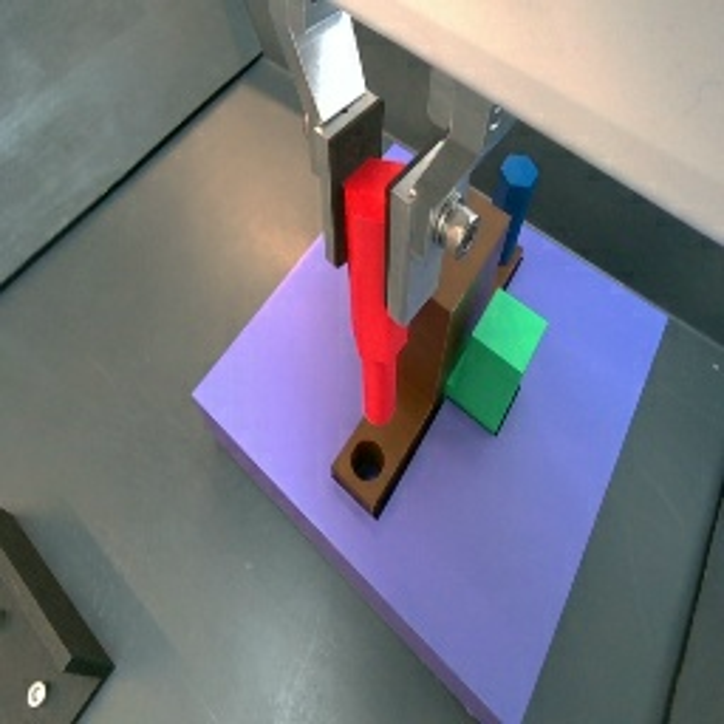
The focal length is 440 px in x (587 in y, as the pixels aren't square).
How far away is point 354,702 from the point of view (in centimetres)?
25.8

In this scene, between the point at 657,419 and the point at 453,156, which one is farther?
the point at 657,419

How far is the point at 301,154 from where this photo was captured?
17.61 inches

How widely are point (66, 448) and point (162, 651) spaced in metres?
0.139

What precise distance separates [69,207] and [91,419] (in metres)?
0.172

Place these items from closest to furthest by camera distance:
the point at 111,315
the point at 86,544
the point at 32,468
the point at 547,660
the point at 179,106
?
the point at 547,660 < the point at 86,544 < the point at 32,468 < the point at 111,315 < the point at 179,106

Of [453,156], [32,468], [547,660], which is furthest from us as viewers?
[32,468]

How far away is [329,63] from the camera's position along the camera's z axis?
0.125 m

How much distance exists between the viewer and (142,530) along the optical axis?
0.983 feet

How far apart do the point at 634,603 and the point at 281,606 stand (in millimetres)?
224

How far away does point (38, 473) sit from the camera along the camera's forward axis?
0.317 meters

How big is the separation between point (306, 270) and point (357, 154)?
18.0cm

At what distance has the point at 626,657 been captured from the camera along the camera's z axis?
0.871 feet

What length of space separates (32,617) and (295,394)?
0.167m

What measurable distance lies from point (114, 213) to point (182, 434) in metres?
0.200

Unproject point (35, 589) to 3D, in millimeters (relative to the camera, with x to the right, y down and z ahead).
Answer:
(-180, 97, 247)

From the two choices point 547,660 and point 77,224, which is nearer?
point 547,660

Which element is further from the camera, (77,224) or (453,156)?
(77,224)

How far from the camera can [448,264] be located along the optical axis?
216 mm

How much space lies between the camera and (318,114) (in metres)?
0.128

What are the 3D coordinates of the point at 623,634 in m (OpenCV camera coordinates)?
(0.167, 0.127, 0.270)

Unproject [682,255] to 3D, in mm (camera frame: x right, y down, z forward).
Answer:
(257, -62, 341)

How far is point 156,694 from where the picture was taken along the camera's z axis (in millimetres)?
261
